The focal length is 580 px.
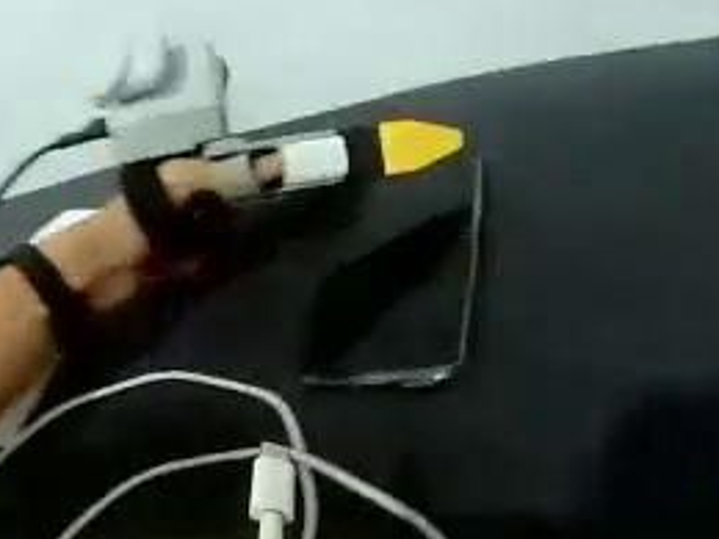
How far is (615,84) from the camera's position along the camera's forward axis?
0.383 meters

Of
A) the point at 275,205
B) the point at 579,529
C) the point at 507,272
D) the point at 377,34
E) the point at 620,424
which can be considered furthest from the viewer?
the point at 377,34

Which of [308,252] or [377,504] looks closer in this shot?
[377,504]

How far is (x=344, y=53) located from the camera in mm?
478

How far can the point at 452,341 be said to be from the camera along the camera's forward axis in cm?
25.3

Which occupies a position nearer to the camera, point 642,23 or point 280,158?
point 280,158

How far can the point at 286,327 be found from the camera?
0.965ft

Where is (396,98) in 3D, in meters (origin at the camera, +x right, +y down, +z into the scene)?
(0.034, -0.146, 0.483)

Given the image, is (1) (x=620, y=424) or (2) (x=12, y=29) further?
(2) (x=12, y=29)

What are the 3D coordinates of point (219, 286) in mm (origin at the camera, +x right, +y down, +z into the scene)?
(-83, 10, 342)

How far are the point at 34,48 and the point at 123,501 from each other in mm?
497

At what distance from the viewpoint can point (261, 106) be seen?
0.525m

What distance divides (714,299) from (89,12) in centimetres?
55.0

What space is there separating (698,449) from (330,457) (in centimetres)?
14.2

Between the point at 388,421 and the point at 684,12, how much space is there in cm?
40.3

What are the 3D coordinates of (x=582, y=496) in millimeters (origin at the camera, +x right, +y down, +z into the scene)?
(78, 76, 179)

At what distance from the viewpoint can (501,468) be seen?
0.199 m

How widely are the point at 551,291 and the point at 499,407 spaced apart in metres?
0.066

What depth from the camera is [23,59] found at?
1.712ft

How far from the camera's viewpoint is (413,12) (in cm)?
44.2

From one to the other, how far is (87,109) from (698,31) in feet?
1.951

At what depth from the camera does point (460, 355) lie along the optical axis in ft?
0.802

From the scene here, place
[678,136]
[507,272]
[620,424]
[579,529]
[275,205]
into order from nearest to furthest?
[579,529] → [620,424] → [507,272] → [678,136] → [275,205]
